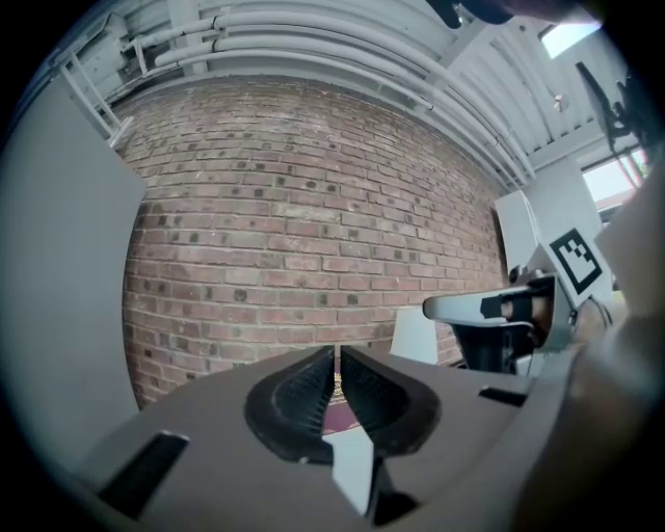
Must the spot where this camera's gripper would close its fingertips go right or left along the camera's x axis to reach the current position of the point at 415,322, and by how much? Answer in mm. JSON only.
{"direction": "right", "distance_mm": 234}

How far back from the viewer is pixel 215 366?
37.6 cm

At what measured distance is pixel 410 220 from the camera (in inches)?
25.99

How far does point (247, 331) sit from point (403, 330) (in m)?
0.480

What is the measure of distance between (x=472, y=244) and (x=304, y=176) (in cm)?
103.3

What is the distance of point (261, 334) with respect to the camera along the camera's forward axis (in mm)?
435

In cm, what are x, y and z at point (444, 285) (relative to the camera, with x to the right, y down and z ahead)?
(53.3, 9.6, 66.9)

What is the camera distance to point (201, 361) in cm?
36.4

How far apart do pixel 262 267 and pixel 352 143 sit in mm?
695

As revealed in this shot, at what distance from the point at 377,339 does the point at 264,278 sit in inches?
17.68

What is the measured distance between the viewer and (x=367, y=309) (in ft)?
1.778

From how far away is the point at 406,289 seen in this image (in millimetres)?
601

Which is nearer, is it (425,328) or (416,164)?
(425,328)

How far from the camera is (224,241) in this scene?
44.3 centimetres

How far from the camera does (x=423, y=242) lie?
66.3 cm

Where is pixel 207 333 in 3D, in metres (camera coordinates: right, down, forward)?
(-0.397, 0.211, 0.387)

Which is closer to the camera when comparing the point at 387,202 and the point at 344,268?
the point at 344,268

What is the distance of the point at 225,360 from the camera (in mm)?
390

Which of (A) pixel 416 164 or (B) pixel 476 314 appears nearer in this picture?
(B) pixel 476 314

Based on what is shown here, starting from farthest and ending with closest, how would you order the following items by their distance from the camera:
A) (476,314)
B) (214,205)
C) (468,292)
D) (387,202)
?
(468,292) > (387,202) > (214,205) > (476,314)

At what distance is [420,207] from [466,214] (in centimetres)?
45.9

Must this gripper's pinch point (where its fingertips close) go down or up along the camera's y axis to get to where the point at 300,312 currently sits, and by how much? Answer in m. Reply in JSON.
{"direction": "down", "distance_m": 0.095}

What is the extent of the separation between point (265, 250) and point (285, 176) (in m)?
0.297

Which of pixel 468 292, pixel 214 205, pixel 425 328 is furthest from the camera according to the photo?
pixel 468 292

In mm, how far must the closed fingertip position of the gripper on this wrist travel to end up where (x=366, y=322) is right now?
462

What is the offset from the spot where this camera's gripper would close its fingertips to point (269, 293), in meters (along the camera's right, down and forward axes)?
(-0.210, 0.034, 0.352)

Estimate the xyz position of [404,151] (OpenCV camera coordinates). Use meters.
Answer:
(0.405, -0.662, 0.741)
